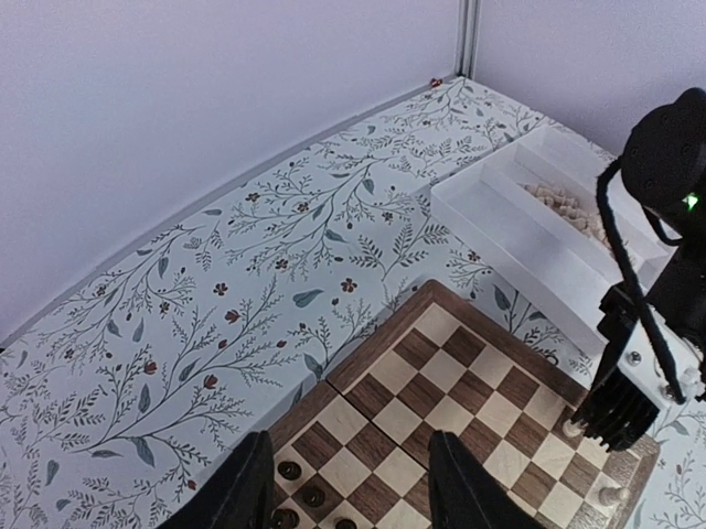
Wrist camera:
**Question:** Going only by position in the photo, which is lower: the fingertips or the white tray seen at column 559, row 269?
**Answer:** The fingertips.

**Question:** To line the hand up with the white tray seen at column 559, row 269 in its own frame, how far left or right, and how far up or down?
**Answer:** 236 millimeters right, 87 millimeters down.

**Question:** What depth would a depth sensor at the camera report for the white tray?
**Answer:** 381 millimeters.

